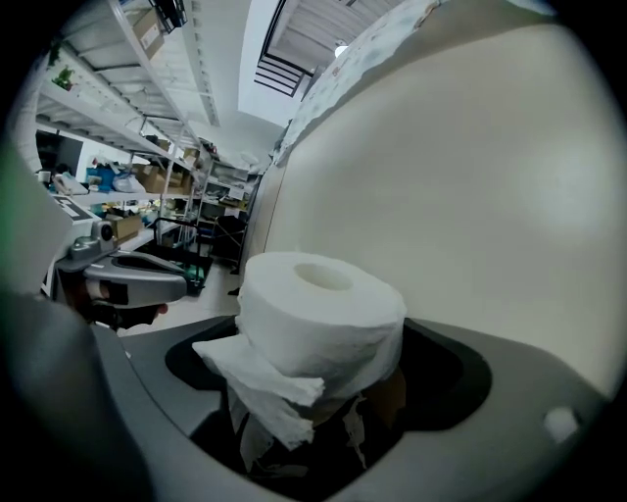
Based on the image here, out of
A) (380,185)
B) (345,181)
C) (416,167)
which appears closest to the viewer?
(416,167)

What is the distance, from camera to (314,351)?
66 mm

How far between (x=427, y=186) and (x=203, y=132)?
4265mm

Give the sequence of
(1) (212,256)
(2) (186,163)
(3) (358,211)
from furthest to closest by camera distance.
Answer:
1. (1) (212,256)
2. (2) (186,163)
3. (3) (358,211)

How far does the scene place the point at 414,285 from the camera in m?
0.089

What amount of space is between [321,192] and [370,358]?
0.229 meters

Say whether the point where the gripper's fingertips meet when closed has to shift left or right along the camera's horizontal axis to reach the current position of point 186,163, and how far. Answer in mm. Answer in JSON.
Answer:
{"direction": "left", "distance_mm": 1835}

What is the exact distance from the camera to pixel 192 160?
1765 millimetres

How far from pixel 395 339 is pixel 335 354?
0.140ft

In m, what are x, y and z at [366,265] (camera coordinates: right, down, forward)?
(0.048, 0.017, 0.130)

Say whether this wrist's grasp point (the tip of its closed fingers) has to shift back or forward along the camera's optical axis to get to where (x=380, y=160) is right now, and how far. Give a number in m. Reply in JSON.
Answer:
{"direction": "forward", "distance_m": 0.028}

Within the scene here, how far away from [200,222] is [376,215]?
11.455ft

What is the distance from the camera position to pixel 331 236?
19.0 cm

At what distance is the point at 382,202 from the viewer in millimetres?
127

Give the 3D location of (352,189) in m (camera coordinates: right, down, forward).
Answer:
(0.046, -0.069, 0.169)

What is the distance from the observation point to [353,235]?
0.154 m

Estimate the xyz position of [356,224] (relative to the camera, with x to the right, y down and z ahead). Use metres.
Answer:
(0.044, -0.024, 0.153)

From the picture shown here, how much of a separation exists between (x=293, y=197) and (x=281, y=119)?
2.590 metres

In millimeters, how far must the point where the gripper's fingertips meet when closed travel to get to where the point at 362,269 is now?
67

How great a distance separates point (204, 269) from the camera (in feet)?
5.578

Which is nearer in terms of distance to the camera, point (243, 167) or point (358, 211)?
point (358, 211)

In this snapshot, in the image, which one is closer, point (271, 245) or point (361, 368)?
point (361, 368)

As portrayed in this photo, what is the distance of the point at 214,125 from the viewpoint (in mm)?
2374

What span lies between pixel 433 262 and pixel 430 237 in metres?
0.017

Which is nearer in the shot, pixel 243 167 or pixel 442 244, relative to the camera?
pixel 442 244

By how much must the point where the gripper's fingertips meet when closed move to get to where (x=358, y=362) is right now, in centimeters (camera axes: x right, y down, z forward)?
(3.2, 1.2, -3.7)

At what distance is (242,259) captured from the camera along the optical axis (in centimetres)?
204.2
